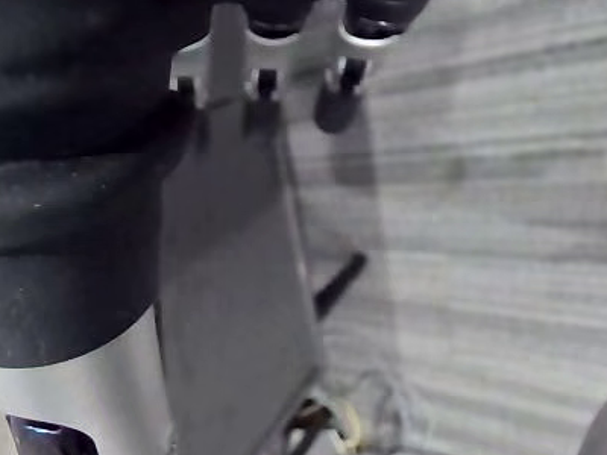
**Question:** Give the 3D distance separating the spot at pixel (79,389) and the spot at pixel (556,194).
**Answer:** About 0.663 m, straight-line.

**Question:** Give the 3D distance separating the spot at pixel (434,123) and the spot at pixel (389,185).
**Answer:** About 0.121 m, straight-line.

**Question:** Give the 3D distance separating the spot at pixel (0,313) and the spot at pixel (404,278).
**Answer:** About 0.772 m, straight-line.

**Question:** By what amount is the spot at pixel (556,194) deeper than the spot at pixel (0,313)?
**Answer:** 0.571 m, approximately.

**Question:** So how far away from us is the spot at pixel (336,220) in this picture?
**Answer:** Roughly 0.810 m from the viewpoint.

